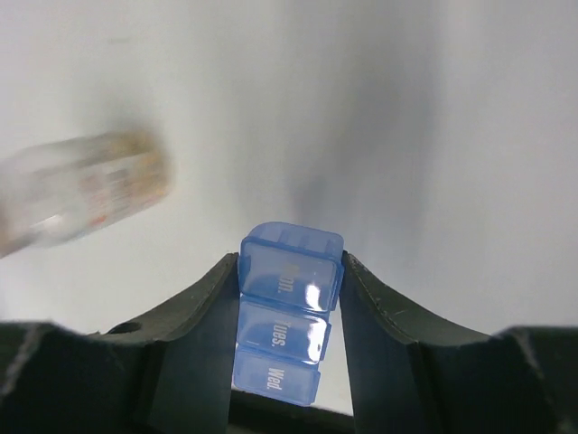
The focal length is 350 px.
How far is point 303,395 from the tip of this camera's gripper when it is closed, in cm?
6.3

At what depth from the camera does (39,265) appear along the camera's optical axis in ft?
1.072

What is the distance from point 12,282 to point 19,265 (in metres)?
0.036

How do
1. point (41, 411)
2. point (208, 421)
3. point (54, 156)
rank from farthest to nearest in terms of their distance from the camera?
point (54, 156), point (208, 421), point (41, 411)

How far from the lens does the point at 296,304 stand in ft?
0.457

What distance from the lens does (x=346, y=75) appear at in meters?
0.159

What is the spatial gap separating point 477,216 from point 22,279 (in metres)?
0.409

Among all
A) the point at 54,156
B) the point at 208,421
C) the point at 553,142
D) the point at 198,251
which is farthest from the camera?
the point at 198,251

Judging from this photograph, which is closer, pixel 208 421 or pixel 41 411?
pixel 41 411

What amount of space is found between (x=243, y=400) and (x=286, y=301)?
185 millimetres

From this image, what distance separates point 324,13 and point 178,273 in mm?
189

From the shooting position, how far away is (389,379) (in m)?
0.071

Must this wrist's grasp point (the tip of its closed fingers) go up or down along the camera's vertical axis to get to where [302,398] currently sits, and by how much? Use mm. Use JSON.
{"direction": "down", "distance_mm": 63}

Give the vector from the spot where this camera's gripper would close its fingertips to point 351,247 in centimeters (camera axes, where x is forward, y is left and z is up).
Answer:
(3.9, -3.2, 0.2)

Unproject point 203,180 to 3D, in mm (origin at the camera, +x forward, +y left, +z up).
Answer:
(213, 54, 23)

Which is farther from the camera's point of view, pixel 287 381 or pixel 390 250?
pixel 390 250

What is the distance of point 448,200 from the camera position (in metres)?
0.160

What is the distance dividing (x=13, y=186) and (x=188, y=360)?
0.433ft

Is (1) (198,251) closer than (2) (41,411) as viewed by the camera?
No

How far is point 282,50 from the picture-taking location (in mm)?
166

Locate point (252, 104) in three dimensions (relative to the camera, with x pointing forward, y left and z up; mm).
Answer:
(182, 21, 59)

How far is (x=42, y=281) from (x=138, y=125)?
220 millimetres

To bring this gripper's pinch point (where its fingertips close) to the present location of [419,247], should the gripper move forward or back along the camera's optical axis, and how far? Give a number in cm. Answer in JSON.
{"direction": "forward", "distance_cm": 2.4}

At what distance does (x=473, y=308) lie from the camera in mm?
173

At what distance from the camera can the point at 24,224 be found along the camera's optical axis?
0.151 m

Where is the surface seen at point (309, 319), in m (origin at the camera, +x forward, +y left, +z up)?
(0.141, -0.006, -0.040)

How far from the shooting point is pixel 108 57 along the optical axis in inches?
8.25
